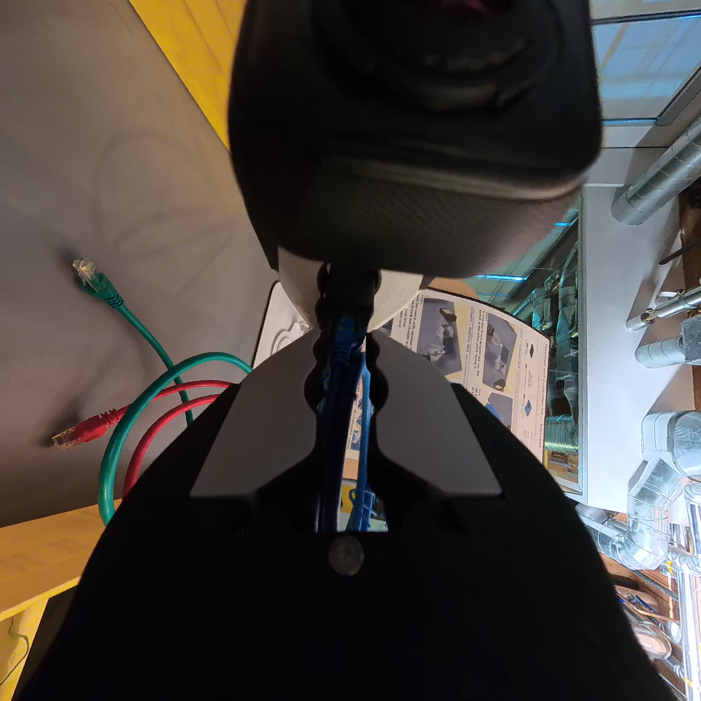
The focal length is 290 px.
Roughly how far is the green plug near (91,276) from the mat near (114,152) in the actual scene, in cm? 10.1
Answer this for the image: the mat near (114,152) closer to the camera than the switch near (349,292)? No
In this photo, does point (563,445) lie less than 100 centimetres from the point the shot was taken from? No
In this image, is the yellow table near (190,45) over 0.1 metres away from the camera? Yes
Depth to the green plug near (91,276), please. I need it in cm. 20.8
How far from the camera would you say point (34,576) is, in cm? 13.6
